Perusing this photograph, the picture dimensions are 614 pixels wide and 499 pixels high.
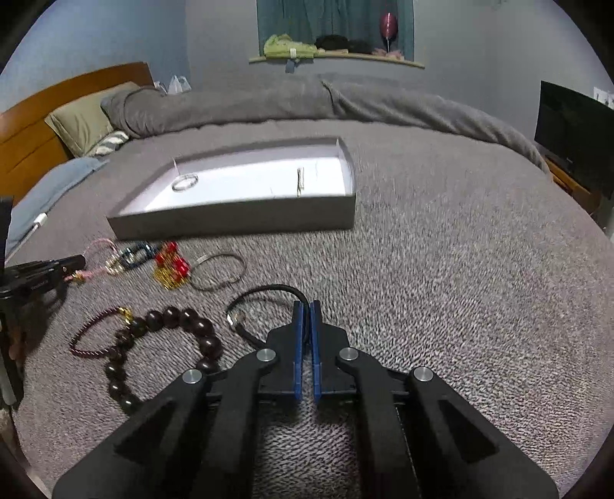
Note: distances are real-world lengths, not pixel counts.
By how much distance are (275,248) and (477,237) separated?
7.61 inches

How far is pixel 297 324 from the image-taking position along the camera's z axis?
101 millimetres

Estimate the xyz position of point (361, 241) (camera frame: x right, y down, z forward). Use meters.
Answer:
(0.048, -0.009, 0.192)

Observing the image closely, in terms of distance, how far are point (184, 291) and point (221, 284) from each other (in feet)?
0.104

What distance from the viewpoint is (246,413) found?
0.053 meters

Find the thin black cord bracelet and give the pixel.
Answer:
(265, 298)

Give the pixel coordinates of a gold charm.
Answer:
(96, 334)

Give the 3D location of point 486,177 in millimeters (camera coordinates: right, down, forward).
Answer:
(313, -127, 299)

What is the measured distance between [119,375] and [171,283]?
0.088m

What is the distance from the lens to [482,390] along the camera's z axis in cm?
8.4

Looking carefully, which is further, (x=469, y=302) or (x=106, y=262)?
(x=106, y=262)

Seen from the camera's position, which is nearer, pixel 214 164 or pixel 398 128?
pixel 214 164

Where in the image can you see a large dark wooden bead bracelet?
(165, 346)

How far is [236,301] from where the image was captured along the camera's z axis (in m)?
0.154

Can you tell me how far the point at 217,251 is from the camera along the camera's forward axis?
0.658 feet

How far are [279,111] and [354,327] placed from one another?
2.279ft

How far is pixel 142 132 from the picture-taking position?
0.761m

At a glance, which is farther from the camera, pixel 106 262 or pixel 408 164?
pixel 408 164

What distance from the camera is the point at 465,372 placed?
0.314 feet

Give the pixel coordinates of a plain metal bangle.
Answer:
[218,272]

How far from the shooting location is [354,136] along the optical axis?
458 mm
